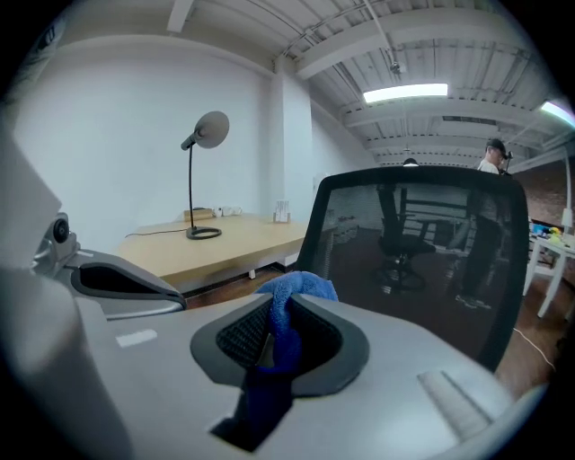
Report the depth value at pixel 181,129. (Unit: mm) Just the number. 844
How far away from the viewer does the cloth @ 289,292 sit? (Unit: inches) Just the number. 4.1
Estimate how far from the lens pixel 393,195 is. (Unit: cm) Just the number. 23.9
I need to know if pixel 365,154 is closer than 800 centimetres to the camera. yep
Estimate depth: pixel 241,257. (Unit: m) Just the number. 0.343
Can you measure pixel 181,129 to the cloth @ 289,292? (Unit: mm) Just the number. 1460
